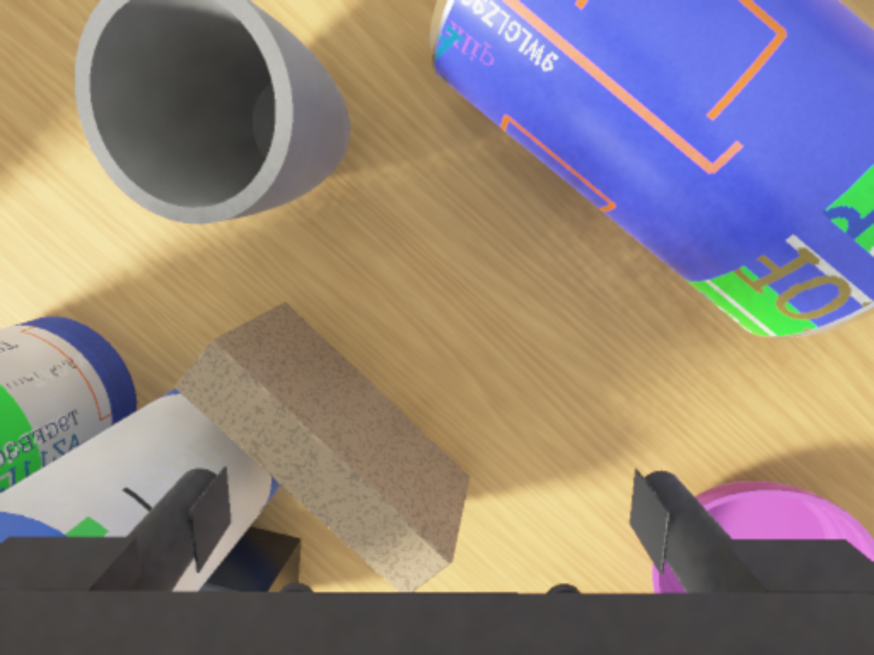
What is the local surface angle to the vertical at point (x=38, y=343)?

About 0°.

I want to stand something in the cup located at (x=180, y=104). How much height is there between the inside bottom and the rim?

About 6.3 cm.

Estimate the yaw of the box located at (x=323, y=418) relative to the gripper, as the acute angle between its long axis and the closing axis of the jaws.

About 43°.

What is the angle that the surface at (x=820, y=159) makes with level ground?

About 1°.

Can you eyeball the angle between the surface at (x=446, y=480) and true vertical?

About 0°.

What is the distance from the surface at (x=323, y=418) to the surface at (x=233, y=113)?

About 10.6 cm.

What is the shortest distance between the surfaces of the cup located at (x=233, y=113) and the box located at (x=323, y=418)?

About 3.8 cm.

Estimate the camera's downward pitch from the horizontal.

About 71°.

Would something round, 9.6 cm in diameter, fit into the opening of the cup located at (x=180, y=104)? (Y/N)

N.

